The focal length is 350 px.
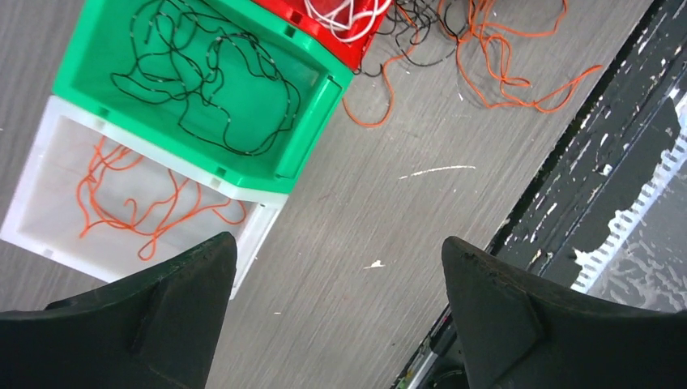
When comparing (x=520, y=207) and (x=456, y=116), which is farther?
(x=520, y=207)

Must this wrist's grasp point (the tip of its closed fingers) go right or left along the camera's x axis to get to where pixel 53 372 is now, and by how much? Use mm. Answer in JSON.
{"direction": "left", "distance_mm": 46}

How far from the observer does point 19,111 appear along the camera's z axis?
1.019ft

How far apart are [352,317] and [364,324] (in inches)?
0.69

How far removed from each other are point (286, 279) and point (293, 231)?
0.06 meters

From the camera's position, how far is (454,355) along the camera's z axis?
0.41 metres

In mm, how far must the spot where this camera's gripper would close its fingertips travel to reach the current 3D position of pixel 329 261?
230

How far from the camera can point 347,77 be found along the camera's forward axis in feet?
0.95

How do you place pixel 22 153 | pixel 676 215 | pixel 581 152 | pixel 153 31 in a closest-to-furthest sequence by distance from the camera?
pixel 153 31 → pixel 22 153 → pixel 581 152 → pixel 676 215

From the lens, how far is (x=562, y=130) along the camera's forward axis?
14.00 inches

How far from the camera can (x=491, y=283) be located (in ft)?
0.32

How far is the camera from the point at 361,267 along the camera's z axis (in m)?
0.38

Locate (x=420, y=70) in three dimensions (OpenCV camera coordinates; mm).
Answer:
(73, -118, 329)

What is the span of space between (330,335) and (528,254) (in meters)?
0.24

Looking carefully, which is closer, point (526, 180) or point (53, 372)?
point (53, 372)

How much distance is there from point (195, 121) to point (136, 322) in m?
0.28

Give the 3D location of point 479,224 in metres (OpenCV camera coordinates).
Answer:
(0.146, 0.029, 0.376)

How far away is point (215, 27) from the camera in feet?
0.99

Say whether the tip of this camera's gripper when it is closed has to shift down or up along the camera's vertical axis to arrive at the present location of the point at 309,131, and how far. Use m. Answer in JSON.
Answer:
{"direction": "up", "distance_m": 0.073}

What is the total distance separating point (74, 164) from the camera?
0.27 m

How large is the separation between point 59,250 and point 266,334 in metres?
0.21

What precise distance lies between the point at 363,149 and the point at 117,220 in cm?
24.6

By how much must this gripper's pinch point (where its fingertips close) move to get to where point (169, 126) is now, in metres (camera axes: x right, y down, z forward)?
(-0.135, -0.073, 0.126)

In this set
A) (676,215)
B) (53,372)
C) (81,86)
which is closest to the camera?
(53,372)

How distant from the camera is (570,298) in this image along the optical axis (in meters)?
0.08

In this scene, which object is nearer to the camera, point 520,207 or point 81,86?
point 81,86

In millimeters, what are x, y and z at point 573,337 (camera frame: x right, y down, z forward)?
(42, 26, 64)
